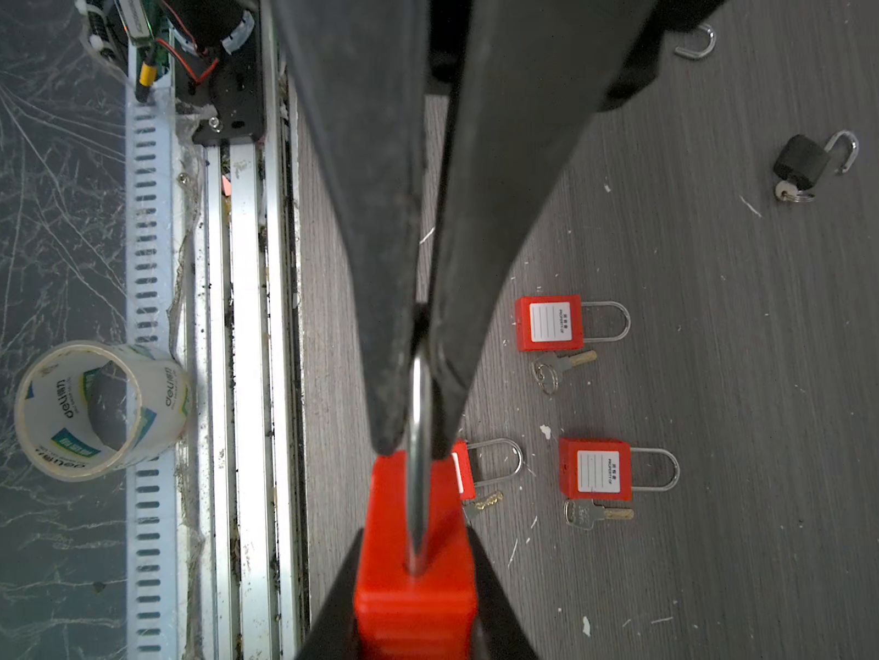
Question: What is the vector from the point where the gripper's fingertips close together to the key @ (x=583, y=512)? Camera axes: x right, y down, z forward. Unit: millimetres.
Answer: (131, 79, 190)

